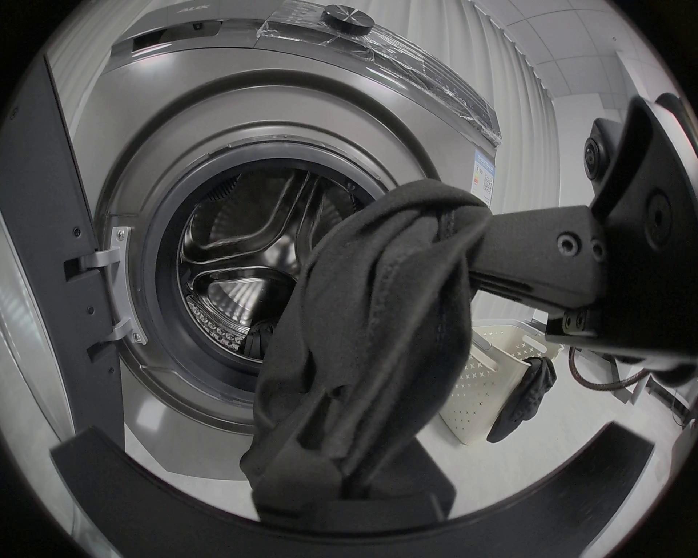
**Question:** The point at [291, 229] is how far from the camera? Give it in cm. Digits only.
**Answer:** 43.1

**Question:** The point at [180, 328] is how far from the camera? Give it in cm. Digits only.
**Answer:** 18.3

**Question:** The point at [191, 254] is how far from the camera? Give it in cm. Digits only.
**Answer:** 37.5

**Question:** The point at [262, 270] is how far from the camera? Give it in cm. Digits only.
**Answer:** 44.4

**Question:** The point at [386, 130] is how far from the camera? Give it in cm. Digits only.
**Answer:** 17.2

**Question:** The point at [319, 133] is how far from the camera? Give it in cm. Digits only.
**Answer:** 15.6

